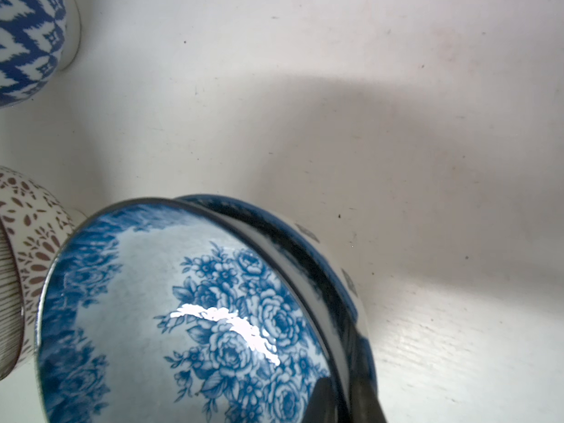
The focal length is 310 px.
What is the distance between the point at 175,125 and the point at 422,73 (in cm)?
13.0

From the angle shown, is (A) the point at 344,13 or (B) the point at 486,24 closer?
(B) the point at 486,24

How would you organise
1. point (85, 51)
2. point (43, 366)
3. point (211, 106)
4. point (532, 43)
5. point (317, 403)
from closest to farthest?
point (317, 403), point (532, 43), point (43, 366), point (211, 106), point (85, 51)

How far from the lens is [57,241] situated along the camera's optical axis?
18.2 centimetres

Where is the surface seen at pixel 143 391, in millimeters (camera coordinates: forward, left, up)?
(136, 55, -69)

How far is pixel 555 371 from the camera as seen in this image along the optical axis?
0.357 feet

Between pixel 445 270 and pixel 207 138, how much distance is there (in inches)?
5.28

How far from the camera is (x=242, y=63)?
15.7 cm

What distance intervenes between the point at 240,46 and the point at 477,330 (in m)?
0.165

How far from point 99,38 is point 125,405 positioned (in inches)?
7.13

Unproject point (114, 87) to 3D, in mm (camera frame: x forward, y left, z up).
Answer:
(199, 94, 66)

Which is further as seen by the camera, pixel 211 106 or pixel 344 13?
pixel 211 106

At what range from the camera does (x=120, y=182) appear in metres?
0.208

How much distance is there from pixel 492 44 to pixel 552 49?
21mm

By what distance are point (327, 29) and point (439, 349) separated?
144 millimetres

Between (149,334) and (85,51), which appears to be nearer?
(149,334)

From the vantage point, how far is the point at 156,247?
0.127 meters

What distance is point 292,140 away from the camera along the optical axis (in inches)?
5.91

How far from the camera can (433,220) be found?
125 mm

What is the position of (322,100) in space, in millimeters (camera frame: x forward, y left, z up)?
(140, -20, 47)

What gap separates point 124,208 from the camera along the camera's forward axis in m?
0.101

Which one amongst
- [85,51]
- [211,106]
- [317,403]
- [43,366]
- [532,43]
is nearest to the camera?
[317,403]

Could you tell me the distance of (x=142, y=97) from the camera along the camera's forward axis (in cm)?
19.0
